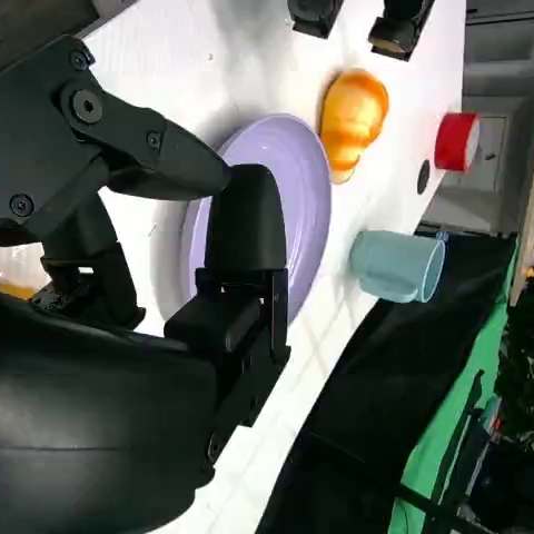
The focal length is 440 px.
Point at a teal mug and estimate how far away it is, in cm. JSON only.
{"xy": [396, 267], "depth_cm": 51.1}
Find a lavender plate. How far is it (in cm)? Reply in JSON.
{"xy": [280, 141], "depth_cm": 35.0}
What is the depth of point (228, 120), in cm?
31.1
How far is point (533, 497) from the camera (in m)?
2.76
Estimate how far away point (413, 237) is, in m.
0.52
